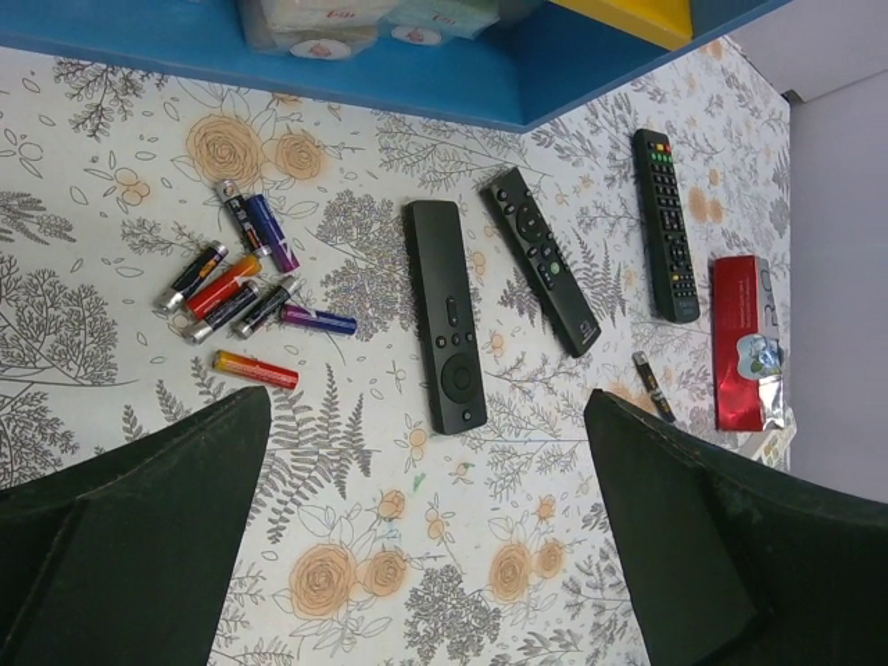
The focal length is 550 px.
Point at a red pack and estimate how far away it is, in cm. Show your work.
Pixel: (744, 311)
Edge pixels: (742, 257), (751, 430)
Span in pixels = √((751 - 742)² + (430 - 257)²) = 173 px
Physical span ≈ 17.9 cm
Depth = focal length × physical span / span in pixels = 550 × 17.9 / 173 = 56.9 cm
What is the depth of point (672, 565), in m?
0.10
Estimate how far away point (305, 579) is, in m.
0.29
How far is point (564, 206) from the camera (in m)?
0.45
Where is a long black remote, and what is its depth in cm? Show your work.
Pixel: (433, 229)
Edge pixels: (429, 202), (461, 430)
Span in pixels = √((461 - 429)² + (430 - 202)²) = 230 px
Physical span ≈ 14.7 cm
Depth = focal length × physical span / span in pixels = 550 × 14.7 / 230 = 35.2 cm
